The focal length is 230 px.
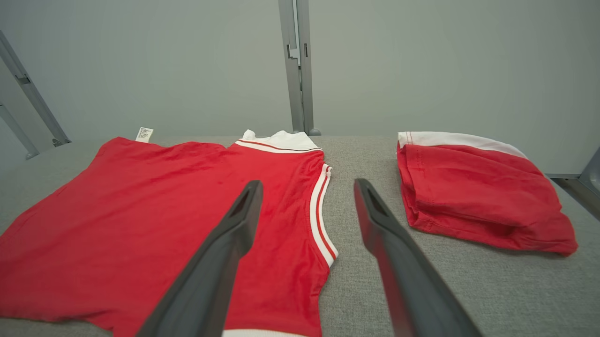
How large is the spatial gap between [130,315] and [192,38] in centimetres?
66.8

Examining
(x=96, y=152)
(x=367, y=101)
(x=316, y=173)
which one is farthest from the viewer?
(x=367, y=101)

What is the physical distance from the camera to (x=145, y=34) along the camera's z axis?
62.6cm

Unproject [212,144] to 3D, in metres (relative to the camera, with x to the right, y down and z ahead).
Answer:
(-0.150, -0.037, 0.395)

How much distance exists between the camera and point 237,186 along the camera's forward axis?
0.31m

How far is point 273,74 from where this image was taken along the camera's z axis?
0.67 m

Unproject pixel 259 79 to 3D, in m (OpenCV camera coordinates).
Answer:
(-0.121, -0.255, 0.681)

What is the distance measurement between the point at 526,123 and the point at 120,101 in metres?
1.26

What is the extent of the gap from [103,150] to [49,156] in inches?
8.01

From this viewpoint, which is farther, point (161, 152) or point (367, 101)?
point (367, 101)

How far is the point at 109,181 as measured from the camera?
337 mm

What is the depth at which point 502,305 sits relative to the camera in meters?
0.18

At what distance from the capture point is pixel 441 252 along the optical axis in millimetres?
220

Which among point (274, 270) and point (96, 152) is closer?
point (274, 270)

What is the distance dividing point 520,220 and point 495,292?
68 mm

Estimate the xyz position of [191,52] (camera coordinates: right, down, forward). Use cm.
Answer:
(-31.0, -32.4, 65.0)

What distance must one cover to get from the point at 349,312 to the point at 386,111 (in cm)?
60.7

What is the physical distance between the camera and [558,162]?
0.71m

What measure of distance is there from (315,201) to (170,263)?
0.17m

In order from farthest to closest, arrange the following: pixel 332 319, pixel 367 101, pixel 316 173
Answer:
pixel 367 101 → pixel 316 173 → pixel 332 319

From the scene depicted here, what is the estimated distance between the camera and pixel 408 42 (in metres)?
0.57

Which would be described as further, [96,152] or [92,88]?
[92,88]

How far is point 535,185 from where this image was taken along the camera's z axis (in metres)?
0.24
